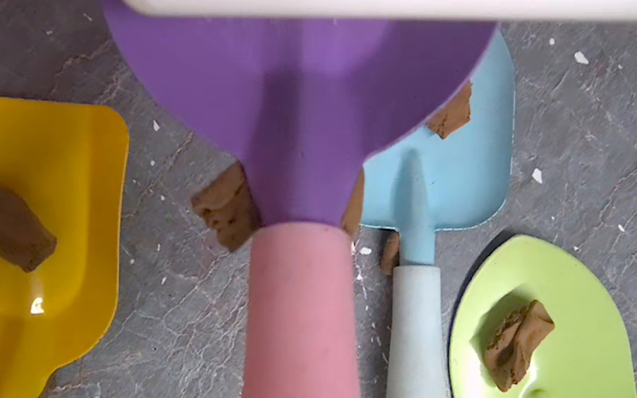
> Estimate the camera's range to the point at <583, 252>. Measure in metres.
Roughly 0.226 m.
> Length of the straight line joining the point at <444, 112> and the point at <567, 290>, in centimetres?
Roughly 8.5 cm.
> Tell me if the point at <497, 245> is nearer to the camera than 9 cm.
No.
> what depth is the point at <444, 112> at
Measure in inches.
Roughly 8.3 in.
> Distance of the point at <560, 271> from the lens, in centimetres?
Roughly 21.5 cm.
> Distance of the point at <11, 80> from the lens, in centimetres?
Roughly 18.9 cm.
